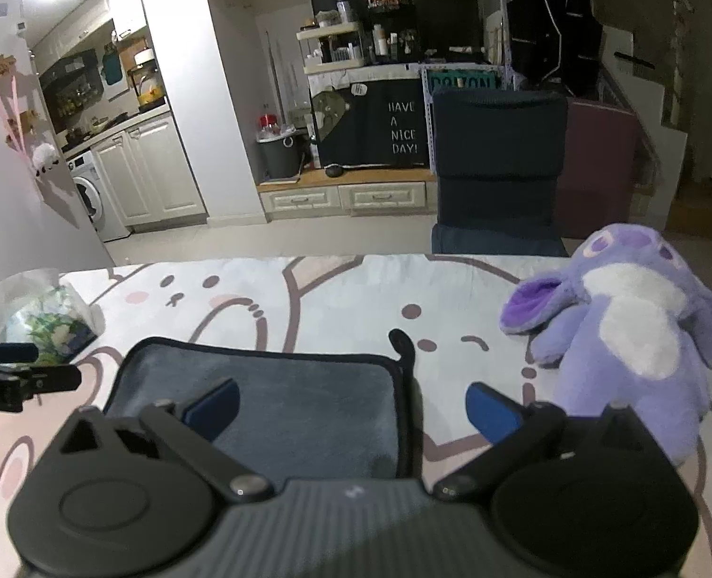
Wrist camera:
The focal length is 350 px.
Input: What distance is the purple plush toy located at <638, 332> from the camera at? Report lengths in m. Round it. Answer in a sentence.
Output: Along the camera's viewing axis, the purple plush toy located at <638, 332> is 0.20 m out.
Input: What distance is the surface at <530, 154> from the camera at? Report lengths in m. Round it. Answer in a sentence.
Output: Along the camera's viewing axis, the surface at <530, 154> is 0.84 m out.
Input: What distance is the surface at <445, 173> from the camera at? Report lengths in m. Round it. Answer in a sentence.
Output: Along the camera's viewing axis, the surface at <445, 173> is 0.92 m out.
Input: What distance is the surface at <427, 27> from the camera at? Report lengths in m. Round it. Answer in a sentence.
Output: Along the camera's viewing axis, the surface at <427, 27> is 1.56 m out.
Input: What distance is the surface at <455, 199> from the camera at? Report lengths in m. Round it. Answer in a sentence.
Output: Along the camera's viewing axis, the surface at <455, 199> is 0.97 m out.
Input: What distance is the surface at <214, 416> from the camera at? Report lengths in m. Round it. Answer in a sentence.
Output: Along the camera's viewing axis, the surface at <214, 416> is 0.11 m out.
